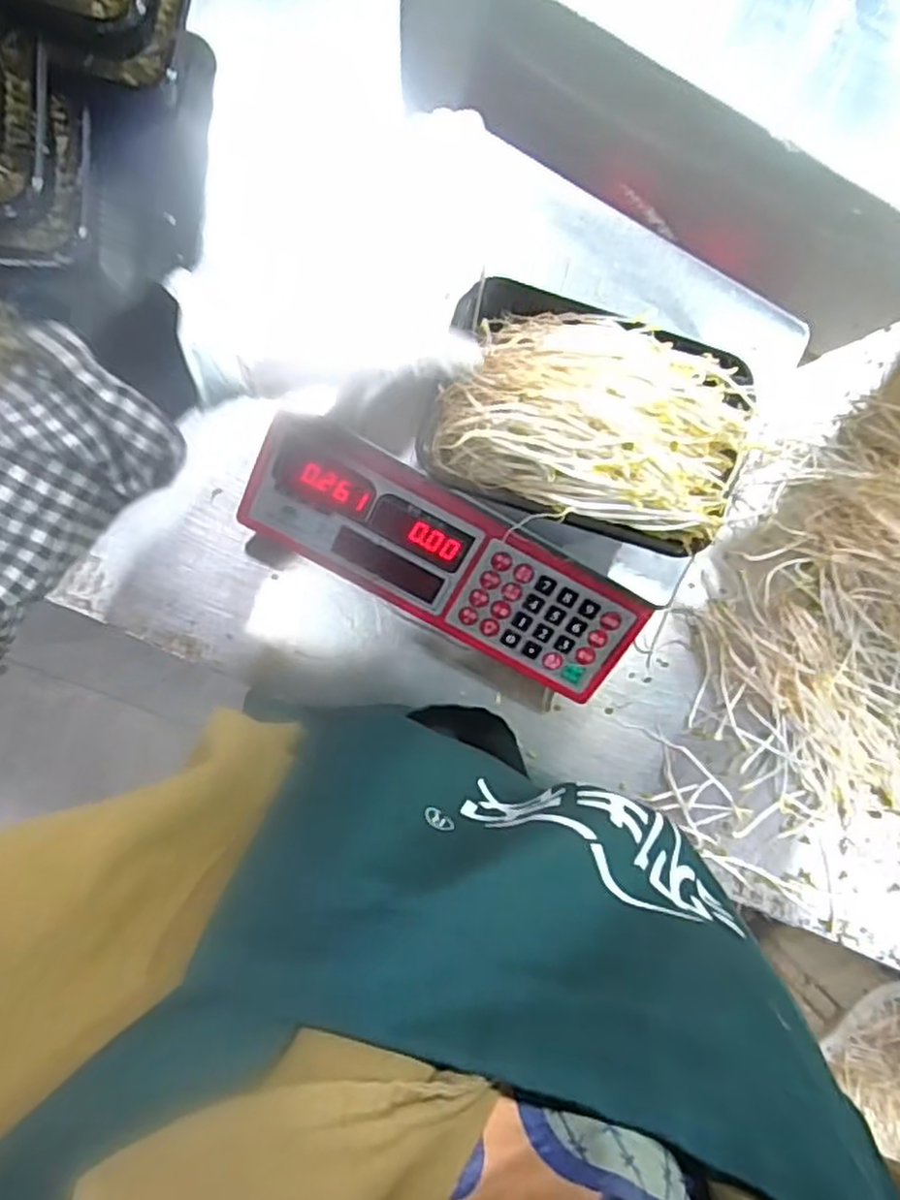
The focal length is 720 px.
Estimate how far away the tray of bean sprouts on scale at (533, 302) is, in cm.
41.4
